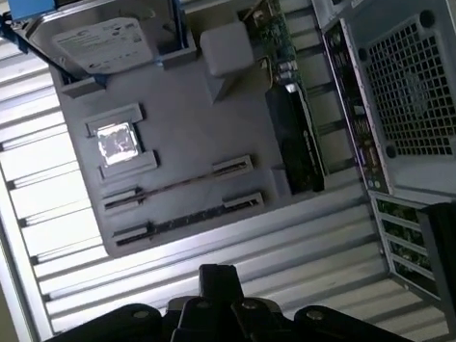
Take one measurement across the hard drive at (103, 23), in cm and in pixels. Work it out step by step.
True size ≈ 10.9 cm
Endpoints: (19, 46), (178, 3)
Apparent size = sqrt((178 - 19)^2 + (46 - 3)^2) = 165 px
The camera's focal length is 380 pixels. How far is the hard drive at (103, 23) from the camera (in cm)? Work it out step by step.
Depth = focal length * true size / apparent size = 380 * 10.9 / 165 = 25.1 cm
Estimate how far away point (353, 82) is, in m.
0.331
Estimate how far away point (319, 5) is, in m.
0.366
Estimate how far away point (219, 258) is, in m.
0.380
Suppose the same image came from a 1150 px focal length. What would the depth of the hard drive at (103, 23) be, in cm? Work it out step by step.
Depth = focal length * true size / apparent size = 1150 * 10.9 / 165 = 76.0 cm
